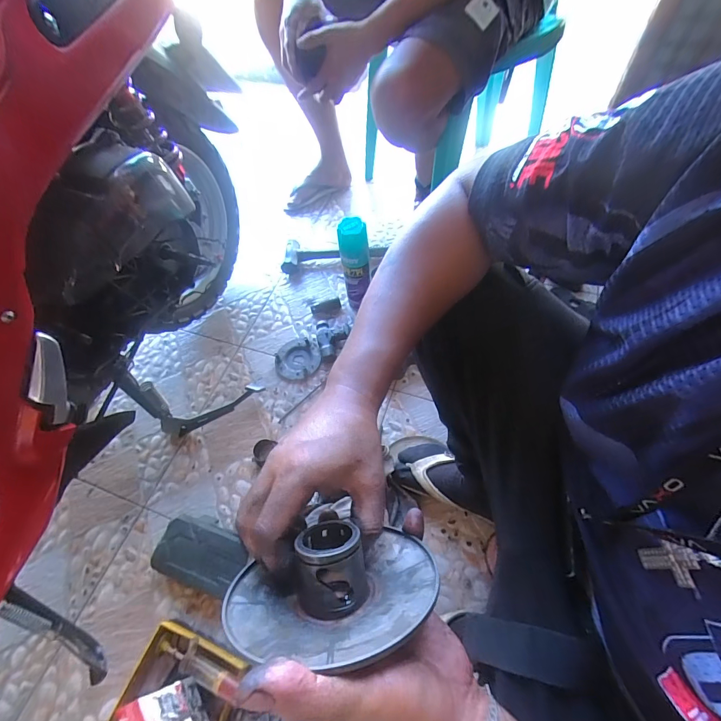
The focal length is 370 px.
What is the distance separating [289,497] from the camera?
24.4 centimetres

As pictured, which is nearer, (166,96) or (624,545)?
(624,545)

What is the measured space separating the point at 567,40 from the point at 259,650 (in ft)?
3.84

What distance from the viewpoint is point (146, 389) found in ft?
2.45

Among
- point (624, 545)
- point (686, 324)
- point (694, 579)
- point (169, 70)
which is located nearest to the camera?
point (686, 324)

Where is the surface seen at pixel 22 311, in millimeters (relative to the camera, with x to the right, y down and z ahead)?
(-362, -52, 397)

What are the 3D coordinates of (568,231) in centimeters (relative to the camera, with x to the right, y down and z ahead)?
(14.6, -9.0, 25.9)

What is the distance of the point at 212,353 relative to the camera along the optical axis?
933mm

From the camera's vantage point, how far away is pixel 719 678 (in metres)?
0.22

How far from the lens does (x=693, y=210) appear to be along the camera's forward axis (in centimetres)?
18.3

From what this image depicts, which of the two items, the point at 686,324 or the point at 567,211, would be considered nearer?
the point at 686,324

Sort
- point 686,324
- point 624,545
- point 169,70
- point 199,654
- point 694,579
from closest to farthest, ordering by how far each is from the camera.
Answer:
1. point 686,324
2. point 694,579
3. point 624,545
4. point 199,654
5. point 169,70

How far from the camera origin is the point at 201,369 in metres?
0.92

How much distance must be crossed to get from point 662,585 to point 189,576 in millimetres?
672

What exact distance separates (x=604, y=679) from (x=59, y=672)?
32.63 inches

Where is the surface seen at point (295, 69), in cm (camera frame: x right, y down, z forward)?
(-11.9, -53.7, 68.4)

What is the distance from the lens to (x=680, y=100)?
19.6 centimetres

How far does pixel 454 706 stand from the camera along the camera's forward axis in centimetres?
19.7

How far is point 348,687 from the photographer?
174mm

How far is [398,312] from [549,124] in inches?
36.65

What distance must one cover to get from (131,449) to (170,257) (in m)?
0.44

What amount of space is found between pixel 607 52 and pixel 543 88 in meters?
0.23

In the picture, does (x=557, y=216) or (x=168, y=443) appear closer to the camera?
(x=557, y=216)
